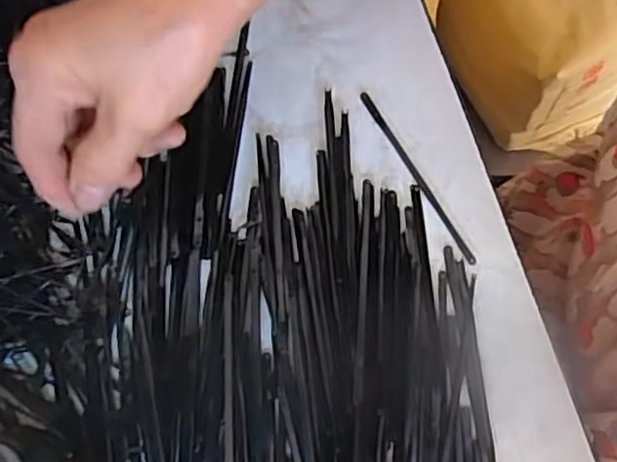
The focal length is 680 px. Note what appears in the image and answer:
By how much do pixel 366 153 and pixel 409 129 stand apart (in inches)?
0.99

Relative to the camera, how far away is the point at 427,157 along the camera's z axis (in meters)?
0.328

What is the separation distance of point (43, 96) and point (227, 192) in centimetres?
10.5

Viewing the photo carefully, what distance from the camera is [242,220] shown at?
0.327 m

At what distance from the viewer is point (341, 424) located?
295mm

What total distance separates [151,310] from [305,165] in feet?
0.320

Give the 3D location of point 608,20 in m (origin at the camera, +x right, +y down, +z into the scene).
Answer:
(0.360, -0.253, 0.769)

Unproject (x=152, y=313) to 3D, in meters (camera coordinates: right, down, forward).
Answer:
(-0.070, 0.035, 0.324)

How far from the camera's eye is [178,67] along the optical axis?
25.0cm

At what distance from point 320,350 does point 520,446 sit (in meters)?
0.092

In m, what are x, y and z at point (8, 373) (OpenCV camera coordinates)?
(-0.134, 0.062, 0.326)

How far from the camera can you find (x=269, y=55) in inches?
13.79

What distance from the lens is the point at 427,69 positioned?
0.340 m

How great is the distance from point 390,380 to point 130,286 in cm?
12.8

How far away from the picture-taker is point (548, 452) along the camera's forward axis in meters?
0.288

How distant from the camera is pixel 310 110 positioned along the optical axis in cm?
34.0

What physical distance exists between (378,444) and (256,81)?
18.3 cm

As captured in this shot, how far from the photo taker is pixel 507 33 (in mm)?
864
